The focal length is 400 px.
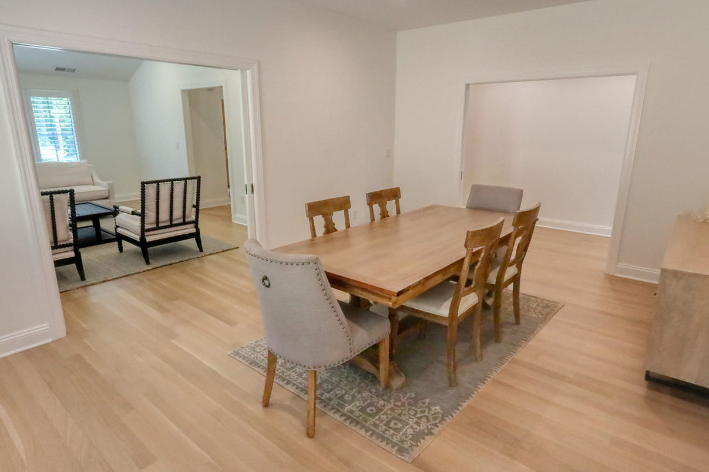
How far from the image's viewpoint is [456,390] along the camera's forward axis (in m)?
2.21

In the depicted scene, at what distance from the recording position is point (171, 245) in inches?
196

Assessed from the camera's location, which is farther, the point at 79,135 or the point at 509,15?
the point at 79,135

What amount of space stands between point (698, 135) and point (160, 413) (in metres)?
4.35

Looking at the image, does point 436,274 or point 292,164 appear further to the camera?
point 292,164

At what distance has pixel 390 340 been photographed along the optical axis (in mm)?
2263

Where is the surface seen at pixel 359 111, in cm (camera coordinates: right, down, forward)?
(6, -145, 463)

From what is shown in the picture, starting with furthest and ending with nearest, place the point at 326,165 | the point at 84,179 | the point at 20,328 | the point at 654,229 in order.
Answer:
the point at 84,179 > the point at 326,165 > the point at 654,229 > the point at 20,328

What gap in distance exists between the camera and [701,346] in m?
1.95

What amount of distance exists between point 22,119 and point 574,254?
16.4 feet

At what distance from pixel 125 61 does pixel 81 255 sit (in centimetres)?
364

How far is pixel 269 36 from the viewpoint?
361 centimetres

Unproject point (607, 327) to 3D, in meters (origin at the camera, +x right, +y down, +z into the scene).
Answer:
(1.84, 0.66, 2.85)

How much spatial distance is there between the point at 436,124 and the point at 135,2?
10.6ft

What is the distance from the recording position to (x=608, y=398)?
2.12 metres

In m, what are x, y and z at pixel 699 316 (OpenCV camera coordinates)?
(1.71, 0.39, 1.92)

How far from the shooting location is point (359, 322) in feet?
6.72

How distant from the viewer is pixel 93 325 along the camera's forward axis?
9.73 ft

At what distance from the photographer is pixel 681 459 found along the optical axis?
68.0 inches

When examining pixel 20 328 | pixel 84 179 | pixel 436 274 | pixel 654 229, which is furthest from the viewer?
pixel 84 179

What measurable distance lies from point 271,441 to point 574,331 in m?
2.18

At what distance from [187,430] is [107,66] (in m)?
6.73

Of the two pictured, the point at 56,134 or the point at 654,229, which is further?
the point at 56,134
